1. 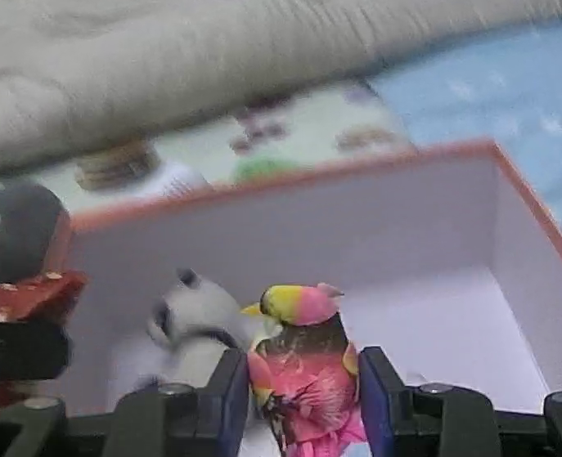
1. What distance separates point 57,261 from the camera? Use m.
0.376
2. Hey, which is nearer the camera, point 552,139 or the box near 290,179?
box near 290,179
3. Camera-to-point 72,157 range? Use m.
0.685
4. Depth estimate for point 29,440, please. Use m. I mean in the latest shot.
0.076
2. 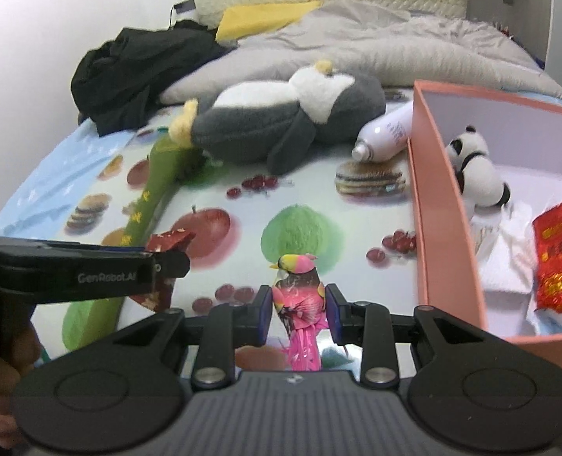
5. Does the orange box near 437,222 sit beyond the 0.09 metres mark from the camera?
yes
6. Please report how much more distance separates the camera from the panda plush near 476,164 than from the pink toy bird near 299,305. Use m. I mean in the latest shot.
0.144
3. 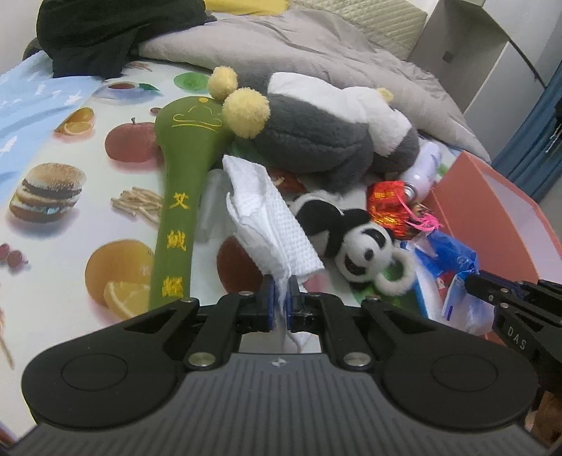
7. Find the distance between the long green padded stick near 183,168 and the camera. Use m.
0.228
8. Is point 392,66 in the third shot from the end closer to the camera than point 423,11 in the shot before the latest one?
yes
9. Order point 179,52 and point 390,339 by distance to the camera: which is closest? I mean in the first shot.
point 390,339
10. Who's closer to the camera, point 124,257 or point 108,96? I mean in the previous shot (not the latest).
point 124,257
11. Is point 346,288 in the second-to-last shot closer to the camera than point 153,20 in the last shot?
yes
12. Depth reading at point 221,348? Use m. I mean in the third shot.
0.065
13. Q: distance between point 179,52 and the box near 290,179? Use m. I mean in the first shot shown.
0.341
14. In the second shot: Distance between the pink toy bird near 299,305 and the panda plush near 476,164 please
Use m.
0.285
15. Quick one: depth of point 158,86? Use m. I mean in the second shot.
0.662
